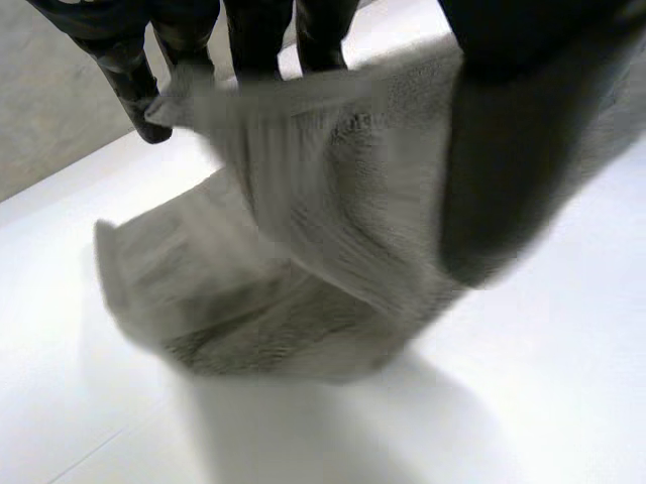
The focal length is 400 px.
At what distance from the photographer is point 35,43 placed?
525mm

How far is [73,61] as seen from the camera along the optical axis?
0.554 m

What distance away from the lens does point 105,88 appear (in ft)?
1.932

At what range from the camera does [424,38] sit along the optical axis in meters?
0.568

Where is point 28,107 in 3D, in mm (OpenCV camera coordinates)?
(-411, -192, 546)

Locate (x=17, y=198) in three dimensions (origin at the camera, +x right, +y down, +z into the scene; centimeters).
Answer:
(-43.2, -6.7, 55.4)

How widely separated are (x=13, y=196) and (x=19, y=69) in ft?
0.577

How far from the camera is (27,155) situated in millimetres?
566

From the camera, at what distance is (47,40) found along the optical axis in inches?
20.91

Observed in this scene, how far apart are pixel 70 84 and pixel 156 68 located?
4.89 inches

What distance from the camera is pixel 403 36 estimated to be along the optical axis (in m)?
0.592

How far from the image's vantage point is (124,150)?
54.7 centimetres

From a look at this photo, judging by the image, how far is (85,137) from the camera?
0.597m

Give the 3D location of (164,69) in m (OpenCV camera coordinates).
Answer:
(-0.252, -0.279, 0.620)
